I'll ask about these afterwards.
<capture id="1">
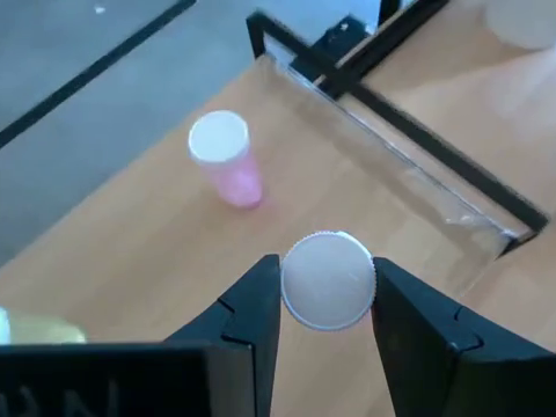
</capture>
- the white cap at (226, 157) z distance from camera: 16.5 cm
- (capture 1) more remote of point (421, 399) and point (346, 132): Point (346, 132)
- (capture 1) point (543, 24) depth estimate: 38.8 cm
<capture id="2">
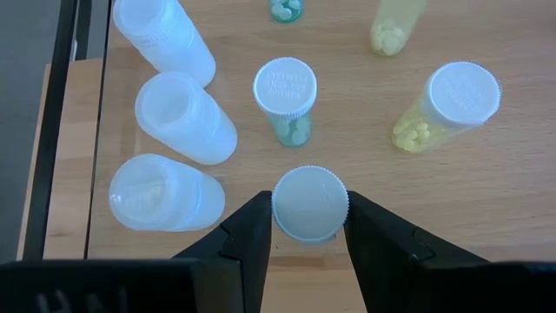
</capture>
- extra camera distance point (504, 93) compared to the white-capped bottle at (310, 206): 7.1 cm
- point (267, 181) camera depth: 17.1 cm
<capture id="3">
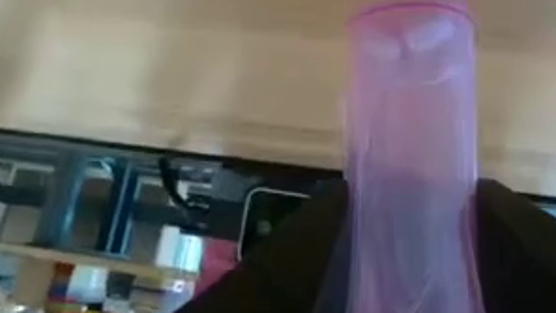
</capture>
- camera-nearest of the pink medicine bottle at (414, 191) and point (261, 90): The pink medicine bottle at (414, 191)
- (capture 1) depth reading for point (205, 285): 20.6 cm
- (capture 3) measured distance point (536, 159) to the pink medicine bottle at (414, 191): 16.8 cm
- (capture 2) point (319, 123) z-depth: 17.6 cm
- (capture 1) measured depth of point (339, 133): 23.2 cm
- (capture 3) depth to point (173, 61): 20.1 cm
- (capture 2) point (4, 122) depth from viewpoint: 132.7 cm
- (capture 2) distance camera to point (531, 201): 15.3 cm
